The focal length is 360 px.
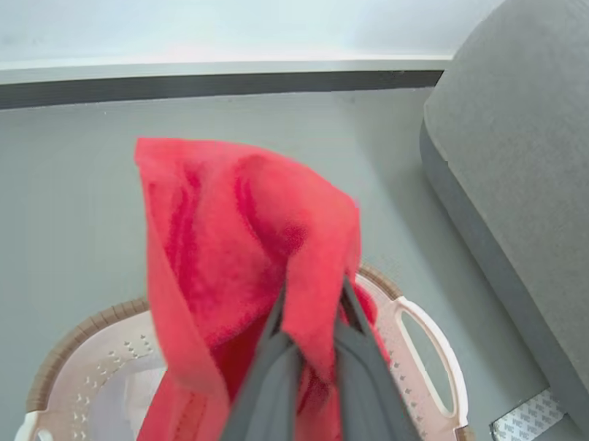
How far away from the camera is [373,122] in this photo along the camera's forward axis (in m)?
0.69

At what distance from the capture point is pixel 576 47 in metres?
0.34

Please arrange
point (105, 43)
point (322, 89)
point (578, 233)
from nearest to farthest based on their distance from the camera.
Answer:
point (578, 233)
point (105, 43)
point (322, 89)

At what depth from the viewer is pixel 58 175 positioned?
1.605ft

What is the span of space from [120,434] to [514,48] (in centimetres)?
55.1

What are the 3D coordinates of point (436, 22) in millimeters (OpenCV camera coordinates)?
(259, -359, 660)

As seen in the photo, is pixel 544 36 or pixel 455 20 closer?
pixel 544 36

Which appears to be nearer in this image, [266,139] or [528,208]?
[528,208]

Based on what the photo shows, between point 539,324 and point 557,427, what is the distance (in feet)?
0.54

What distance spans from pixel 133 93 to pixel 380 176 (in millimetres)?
418

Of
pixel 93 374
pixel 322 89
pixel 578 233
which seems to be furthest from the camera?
pixel 322 89

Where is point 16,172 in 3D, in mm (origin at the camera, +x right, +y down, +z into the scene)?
(-366, -63, 479)

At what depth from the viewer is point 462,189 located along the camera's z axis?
1.575ft

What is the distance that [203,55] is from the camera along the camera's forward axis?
57.2 centimetres

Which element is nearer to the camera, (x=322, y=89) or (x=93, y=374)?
(x=93, y=374)

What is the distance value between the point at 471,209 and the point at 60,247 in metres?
0.53

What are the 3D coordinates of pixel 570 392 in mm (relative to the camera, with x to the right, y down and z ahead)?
(329, 204, 385)

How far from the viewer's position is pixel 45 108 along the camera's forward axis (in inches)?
21.48

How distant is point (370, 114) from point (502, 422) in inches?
21.88

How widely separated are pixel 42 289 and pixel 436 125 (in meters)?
0.54

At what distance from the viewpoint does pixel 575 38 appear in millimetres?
346

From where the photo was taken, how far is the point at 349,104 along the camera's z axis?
2.306 feet

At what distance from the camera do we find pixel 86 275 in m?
0.42
